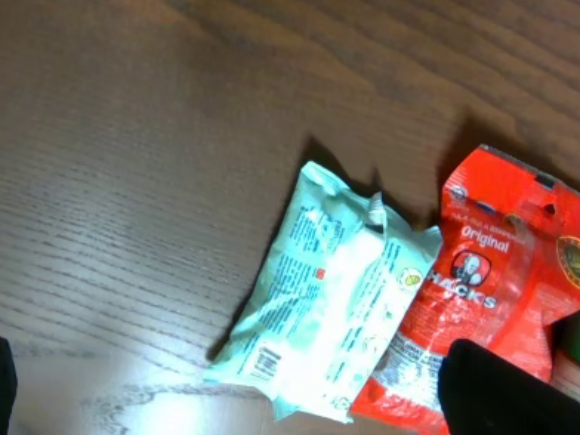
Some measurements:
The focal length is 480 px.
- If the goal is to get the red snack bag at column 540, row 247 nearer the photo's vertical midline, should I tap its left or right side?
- right
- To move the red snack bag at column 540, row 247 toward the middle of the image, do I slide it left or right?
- left
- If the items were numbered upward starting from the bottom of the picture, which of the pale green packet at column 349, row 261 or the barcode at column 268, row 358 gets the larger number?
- the pale green packet
